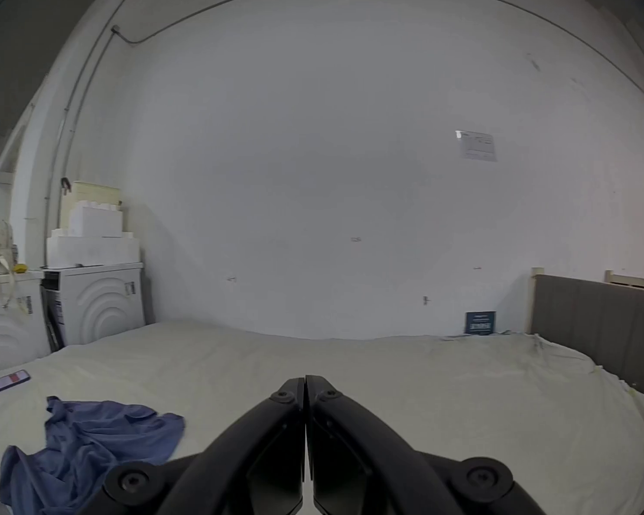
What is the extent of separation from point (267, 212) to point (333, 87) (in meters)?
0.78

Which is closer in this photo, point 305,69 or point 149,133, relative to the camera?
point 305,69

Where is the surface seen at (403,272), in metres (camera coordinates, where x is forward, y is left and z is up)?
(1.112, -0.382, -0.066)

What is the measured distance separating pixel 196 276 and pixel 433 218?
127.6 cm

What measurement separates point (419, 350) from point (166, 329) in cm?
118.8

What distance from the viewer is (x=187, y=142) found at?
126.7 cm

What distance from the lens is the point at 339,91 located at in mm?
1136

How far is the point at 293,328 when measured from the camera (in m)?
1.18

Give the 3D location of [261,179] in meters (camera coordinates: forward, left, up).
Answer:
(1.199, 0.305, 0.404)

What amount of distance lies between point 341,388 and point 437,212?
893 millimetres

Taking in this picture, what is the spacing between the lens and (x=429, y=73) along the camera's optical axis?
1070 millimetres

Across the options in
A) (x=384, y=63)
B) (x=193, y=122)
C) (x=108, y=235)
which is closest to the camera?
(x=108, y=235)

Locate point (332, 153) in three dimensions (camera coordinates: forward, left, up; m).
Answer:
(1.149, -0.053, 0.515)

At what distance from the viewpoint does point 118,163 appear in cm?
137.6

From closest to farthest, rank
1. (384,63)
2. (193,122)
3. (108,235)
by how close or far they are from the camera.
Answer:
(108,235) < (384,63) < (193,122)

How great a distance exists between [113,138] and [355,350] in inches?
92.06

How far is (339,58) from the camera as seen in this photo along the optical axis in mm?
1129

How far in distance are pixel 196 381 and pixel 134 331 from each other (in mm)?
641

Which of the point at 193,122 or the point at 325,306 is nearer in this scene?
the point at 325,306

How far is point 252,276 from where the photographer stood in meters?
1.21

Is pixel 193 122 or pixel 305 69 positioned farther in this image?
pixel 193 122

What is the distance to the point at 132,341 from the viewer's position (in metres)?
0.82

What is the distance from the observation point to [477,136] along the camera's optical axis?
41.23 inches
